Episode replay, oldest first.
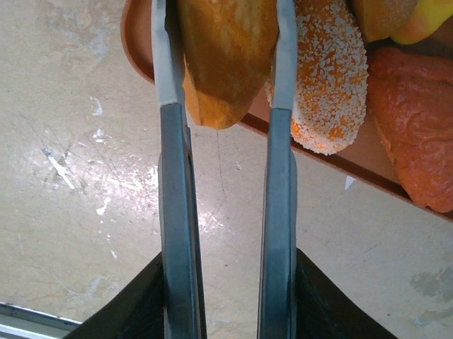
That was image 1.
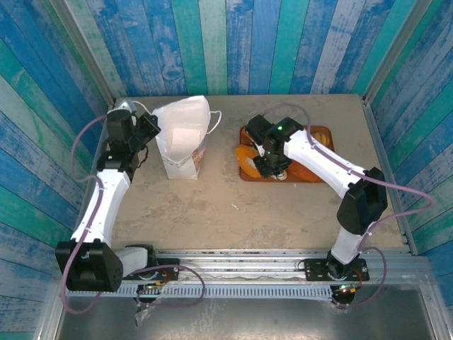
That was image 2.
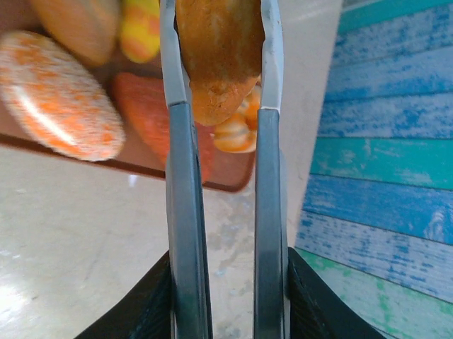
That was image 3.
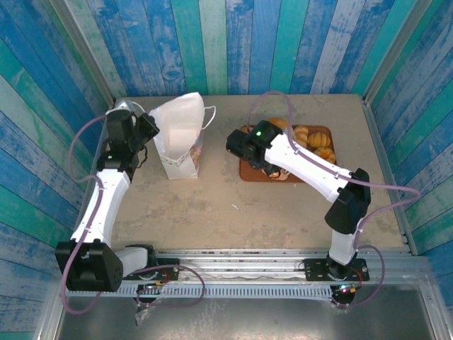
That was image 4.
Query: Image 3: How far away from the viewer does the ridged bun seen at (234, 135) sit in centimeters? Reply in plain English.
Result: Around 32.7 centimeters.
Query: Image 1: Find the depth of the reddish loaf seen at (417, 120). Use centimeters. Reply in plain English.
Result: It's about 18.1 centimeters away.
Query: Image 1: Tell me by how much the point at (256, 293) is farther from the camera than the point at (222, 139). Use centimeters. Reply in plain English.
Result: Looks like 5.0 centimeters.
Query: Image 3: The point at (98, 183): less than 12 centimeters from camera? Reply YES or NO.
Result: NO
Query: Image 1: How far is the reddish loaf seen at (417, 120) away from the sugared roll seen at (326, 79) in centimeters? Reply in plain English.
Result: Best guess: 7.7 centimeters.
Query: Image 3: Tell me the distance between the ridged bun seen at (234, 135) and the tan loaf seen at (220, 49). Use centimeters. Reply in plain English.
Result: ~22.2 centimeters
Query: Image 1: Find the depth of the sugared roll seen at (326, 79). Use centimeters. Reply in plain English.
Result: That's 15.7 centimeters.
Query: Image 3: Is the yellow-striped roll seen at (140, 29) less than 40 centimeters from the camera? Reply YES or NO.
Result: YES
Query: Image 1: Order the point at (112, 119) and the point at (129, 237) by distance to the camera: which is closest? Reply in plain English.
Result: Looks like the point at (112, 119).
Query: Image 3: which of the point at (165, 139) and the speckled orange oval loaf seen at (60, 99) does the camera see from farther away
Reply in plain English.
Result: It's the point at (165, 139).
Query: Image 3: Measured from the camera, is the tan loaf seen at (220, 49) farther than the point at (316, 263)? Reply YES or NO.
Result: NO
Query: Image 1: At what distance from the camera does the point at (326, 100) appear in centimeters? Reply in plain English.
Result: The depth is 16.3 centimeters.
